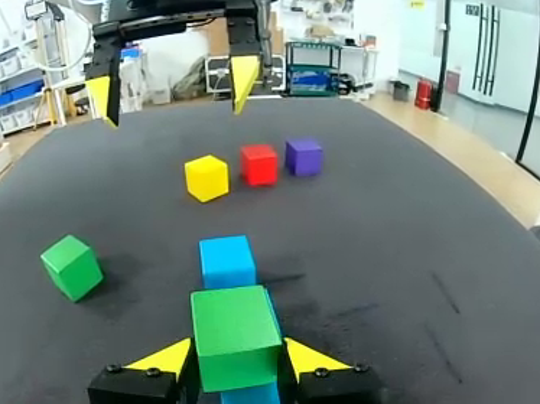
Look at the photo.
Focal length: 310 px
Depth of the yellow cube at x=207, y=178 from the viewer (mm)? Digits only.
276
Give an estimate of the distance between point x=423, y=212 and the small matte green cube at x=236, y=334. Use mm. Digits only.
241
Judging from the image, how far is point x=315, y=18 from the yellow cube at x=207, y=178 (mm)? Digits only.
4461
